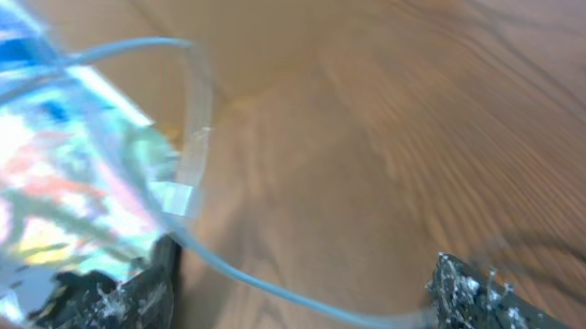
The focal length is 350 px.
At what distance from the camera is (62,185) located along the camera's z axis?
100.5 cm

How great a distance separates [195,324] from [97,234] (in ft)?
2.635

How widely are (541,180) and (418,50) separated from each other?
0.344m

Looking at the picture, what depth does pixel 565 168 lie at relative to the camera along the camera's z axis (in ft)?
1.093

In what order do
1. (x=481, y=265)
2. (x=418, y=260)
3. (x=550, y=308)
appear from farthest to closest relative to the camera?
1. (x=418, y=260)
2. (x=481, y=265)
3. (x=550, y=308)

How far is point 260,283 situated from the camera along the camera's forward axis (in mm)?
470

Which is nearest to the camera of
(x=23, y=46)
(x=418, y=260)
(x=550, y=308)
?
(x=550, y=308)

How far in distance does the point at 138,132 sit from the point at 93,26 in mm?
280

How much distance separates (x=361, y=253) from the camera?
1.334 feet

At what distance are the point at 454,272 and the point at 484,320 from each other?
14mm

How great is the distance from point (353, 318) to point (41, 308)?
349mm

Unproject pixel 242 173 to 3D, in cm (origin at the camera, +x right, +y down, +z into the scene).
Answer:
(-10.1, 1.7, 69.0)

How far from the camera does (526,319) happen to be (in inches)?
2.46

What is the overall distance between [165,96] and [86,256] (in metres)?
0.670

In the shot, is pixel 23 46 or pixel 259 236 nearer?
pixel 259 236

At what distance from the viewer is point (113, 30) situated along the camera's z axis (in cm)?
78.0

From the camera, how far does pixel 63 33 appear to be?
2.528ft

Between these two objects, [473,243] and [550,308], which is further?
[473,243]

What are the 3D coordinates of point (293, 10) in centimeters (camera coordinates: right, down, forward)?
(0.1, -35.5, 80.5)

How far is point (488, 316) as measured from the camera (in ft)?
0.223

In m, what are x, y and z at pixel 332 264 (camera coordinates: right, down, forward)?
(0.048, 0.121, 0.421)

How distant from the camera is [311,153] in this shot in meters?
0.593

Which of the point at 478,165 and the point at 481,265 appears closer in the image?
the point at 481,265
